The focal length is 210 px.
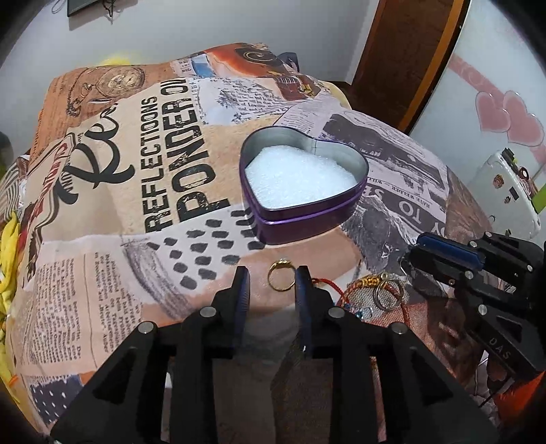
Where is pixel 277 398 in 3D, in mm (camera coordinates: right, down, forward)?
(2, 90, 77)

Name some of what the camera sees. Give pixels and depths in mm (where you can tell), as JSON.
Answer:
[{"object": "white case", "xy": [504, 191]}, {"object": "purple heart-shaped tin", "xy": [307, 218], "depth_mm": 128}, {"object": "gold ring", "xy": [280, 276]}, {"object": "blanket", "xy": [136, 170], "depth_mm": 168}]

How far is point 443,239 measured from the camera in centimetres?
11.6

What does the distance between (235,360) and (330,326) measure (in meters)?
0.053

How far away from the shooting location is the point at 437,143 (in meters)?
0.830

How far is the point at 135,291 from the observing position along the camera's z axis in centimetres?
9.8

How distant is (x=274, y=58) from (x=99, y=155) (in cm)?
61.2

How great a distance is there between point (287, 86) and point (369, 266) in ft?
1.166

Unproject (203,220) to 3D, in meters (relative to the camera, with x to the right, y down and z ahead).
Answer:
(-0.052, 0.000, 0.150)

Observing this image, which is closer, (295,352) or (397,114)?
(295,352)

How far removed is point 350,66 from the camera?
1625 mm

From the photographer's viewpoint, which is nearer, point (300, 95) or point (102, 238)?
point (102, 238)

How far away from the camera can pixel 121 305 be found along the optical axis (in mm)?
87

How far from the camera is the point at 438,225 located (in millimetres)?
157

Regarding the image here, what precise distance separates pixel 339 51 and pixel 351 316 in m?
2.183

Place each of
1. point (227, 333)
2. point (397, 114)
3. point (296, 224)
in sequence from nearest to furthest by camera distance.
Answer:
point (227, 333) → point (296, 224) → point (397, 114)

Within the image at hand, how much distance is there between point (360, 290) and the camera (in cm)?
12.8

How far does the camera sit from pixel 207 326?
7.1 centimetres
